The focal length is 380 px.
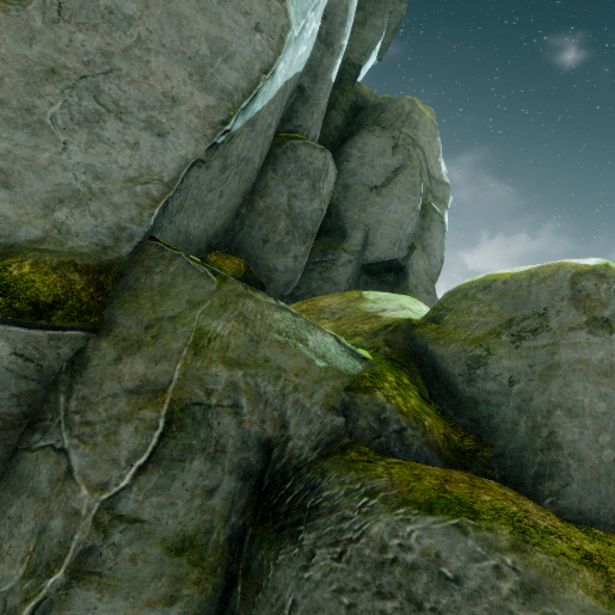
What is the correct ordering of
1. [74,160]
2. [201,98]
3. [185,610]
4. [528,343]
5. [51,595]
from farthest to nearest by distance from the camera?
1. [201,98]
2. [74,160]
3. [528,343]
4. [185,610]
5. [51,595]

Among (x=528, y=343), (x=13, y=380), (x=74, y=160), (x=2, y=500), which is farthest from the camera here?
(x=74, y=160)

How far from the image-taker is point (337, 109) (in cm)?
1193

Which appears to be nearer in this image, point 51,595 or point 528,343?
point 51,595

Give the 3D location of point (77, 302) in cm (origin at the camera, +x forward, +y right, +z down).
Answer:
(358, -219, -4)

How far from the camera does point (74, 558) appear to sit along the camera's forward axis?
2.34 metres

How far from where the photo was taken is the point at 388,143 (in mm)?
11092

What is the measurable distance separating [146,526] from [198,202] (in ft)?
13.6

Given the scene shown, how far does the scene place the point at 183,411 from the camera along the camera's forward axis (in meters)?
2.84

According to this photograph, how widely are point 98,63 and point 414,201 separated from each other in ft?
25.8

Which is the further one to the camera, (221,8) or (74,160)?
(221,8)

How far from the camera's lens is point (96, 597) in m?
2.37

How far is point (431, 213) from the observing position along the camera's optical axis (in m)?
11.1

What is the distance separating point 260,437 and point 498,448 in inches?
89.3

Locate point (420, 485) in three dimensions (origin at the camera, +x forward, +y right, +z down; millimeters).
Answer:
(2933, 877, 1383)

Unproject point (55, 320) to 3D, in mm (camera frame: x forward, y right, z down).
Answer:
(3266, -2192, 119)

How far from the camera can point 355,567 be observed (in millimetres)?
2776

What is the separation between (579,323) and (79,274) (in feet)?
16.4

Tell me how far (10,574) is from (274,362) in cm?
234

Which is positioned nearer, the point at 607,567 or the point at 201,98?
the point at 607,567

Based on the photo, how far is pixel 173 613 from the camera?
8.47 ft

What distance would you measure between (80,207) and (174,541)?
3528mm

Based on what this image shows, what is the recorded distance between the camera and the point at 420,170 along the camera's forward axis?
434 inches
